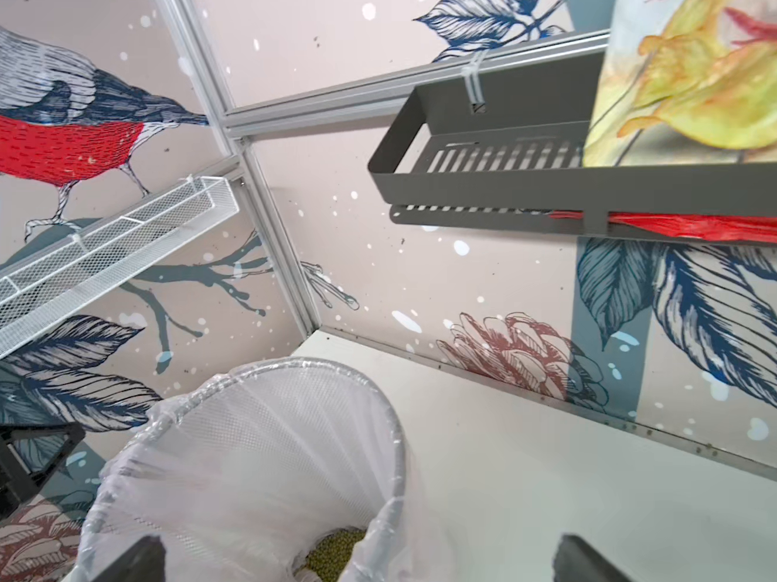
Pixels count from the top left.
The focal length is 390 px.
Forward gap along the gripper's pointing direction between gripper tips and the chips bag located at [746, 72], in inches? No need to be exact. 8 inches
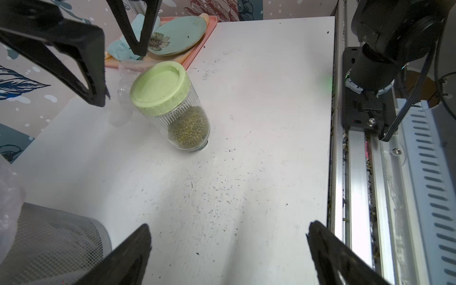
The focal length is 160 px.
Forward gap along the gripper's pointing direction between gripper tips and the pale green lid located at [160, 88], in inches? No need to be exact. 6 inches
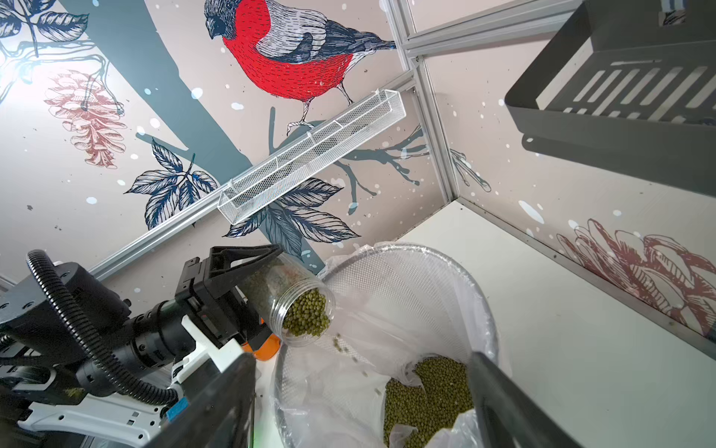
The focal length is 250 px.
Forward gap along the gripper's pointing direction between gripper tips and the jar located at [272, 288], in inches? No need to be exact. 5 inches
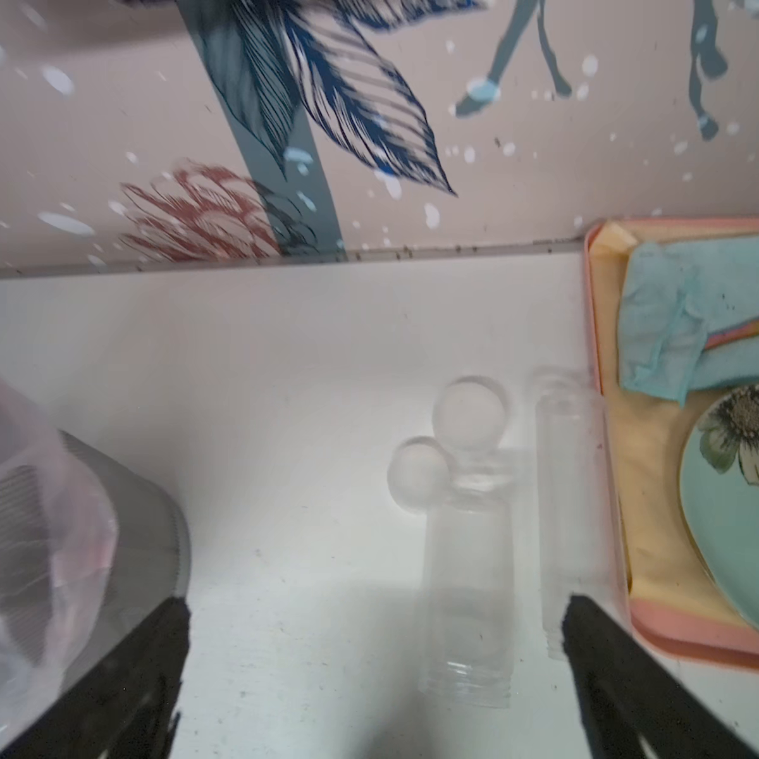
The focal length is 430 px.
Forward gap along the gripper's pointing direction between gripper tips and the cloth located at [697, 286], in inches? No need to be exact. 13 inches
